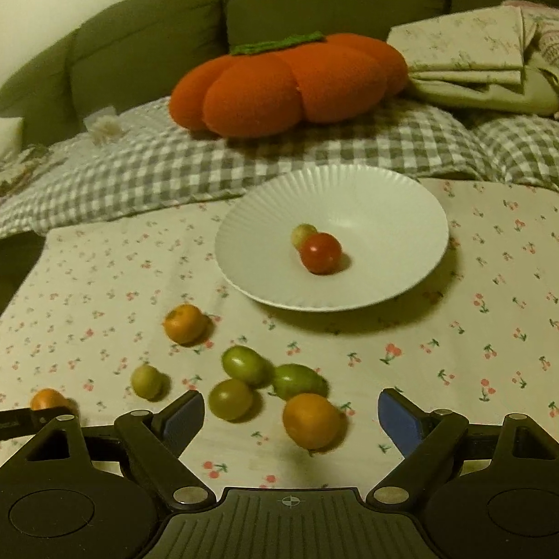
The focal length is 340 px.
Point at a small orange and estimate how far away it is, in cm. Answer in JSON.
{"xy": [312, 419], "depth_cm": 19.8}
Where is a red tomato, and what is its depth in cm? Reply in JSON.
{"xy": [320, 252], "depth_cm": 28.9}
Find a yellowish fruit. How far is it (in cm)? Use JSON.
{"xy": [147, 381], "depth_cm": 24.9}
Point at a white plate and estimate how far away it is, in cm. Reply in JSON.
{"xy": [383, 211], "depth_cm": 32.9}
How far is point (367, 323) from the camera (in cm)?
26.8
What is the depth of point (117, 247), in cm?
42.2
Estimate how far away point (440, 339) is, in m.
0.246
